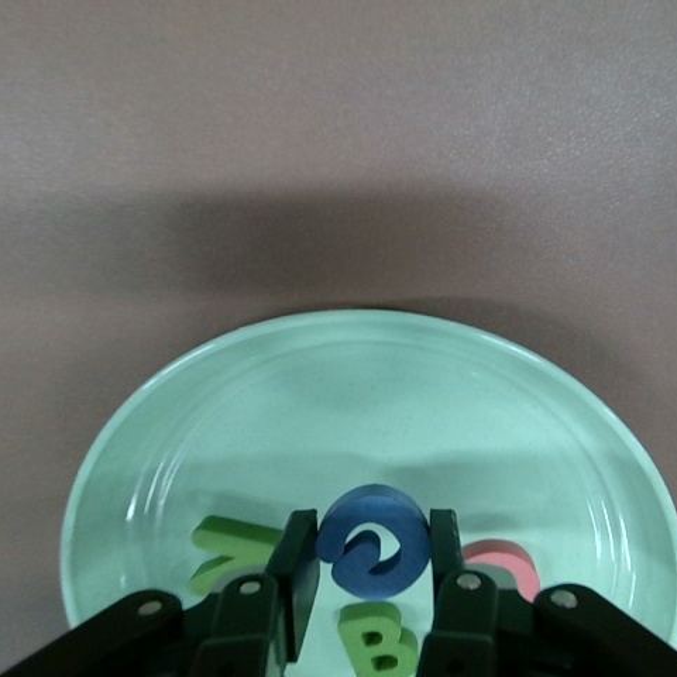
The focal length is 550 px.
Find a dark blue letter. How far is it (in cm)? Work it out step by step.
Position in the image: (370, 539)
Edge pixels: (345, 493), (405, 589)
Size in pixels = sqrt((405 - 345)**2 + (589 - 493)**2) = 113 px
Physical size ~ 3.1 cm
Distance from the camera = focal length * physical size / size in pixels = 550 * 3.1 / 113 = 15.1 cm
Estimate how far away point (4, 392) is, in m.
0.19
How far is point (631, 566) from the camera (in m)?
0.18
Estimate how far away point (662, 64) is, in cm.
15.0
